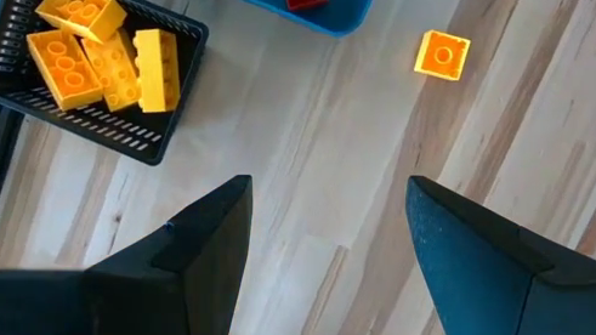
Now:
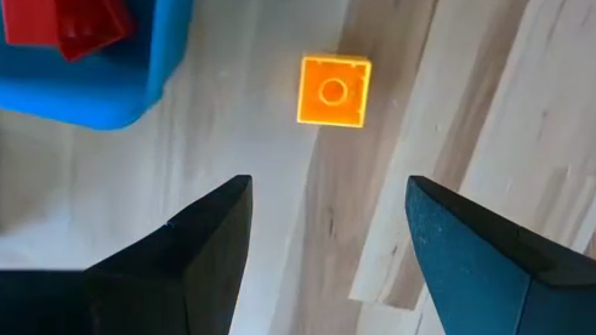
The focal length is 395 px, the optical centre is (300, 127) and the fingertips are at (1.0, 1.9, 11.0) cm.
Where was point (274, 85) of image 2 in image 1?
[400, 52]
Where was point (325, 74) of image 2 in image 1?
[441, 43]
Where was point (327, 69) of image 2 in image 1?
[442, 40]
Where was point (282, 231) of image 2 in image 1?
[383, 155]
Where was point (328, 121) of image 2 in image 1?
[436, 73]
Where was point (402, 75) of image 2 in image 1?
[481, 61]
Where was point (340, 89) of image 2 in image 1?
[447, 54]
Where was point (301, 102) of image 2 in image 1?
[422, 57]
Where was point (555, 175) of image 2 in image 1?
[576, 147]
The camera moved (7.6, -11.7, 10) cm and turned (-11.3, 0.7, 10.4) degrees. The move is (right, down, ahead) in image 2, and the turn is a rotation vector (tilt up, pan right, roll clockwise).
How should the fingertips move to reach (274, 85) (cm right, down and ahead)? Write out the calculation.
In image 1: (400, 52)
Lens distortion: small
Corrected for the turn = (400, 52) rotated by (11.3, -0.7, -10.4) degrees = (378, -50)
Parallax in y = -50 - 85 = -135 px
Pixels from centre = -50 - 127 = -177 px
Depth = (focal length · move down - pixels from centre · move ahead) / parallax = (395 · (-11.7) - (-177) · 10) / (-135) = (-4621.5 - (-1770)) / (-135) = -2851.5 / (-135) = 21.1 cm
Right of the camera = (x - centre x) · depth / focal length = (274 - 300) · 21.1 / 395 = -1.4 cm
Down from the camera = (y - centre y) · depth / focal length = (85 - 127) · 21.1 / 395 = -2.2 cm
Offset = (right, down, depth) - fingertips = (-1.4, -2.2, 21.1) - (1.0, 1.9, 11.0) = (-2.4, -4.1, 10.1) cm
Between the fingers? no
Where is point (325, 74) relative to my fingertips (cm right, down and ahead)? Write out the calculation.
In image 1: (441, 43)
Lens distortion: small
Corrected for the turn = (441, 43) rotated by (11.3, -0.7, -10.4) degrees = (419, -68)
Parallax in y = -68 - 74 = -142 px
Pixels from centre = -68 - 127 = -195 px
Depth = (focal length · move down - pixels from centre · move ahead) / parallax = (395 · (-11.7) - (-195) · 10) / (-142) = (-4621.5 - (-1950)) / (-142) = -2671.5 / (-142) = 18.8 cm
Right of the camera = (x - centre x) · depth / focal length = (325 - 300) · 18.8 / 395 = 1.2 cm
Down from the camera = (y - centre y) · depth / focal length = (74 - 127) · 18.8 / 395 = -2.5 cm
Offset = (right, down, depth) - fingertips = (1.2, -2.5, 18.8) - (1.0, 1.9, 11.0) = (0.2, -4.4, 7.8) cm
Between the fingers? no
